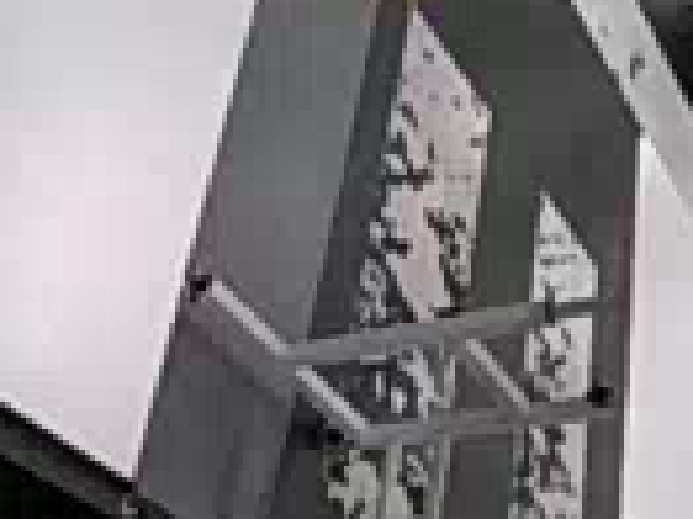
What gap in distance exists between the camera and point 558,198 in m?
3.19

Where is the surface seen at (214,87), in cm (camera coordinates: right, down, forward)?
(-7.8, -10.1, 68.6)

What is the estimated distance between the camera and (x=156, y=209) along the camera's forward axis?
61.7cm

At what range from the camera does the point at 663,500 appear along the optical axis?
49.24 inches

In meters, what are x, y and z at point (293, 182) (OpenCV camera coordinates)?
(-0.096, -0.136, 2.087)

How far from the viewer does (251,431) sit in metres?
1.86

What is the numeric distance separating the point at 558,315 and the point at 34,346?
1.15m

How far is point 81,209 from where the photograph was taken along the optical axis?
571 millimetres

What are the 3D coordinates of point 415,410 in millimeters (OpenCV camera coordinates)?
(139, 308, 2323)

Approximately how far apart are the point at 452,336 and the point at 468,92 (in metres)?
1.26

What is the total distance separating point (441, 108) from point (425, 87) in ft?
0.25

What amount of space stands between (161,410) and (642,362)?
0.75 meters

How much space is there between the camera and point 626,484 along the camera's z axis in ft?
3.82

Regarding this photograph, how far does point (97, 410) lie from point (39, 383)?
37 mm

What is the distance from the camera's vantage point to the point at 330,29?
2.30 meters

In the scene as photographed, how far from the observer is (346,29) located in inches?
92.67

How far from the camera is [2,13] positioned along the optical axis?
0.56m
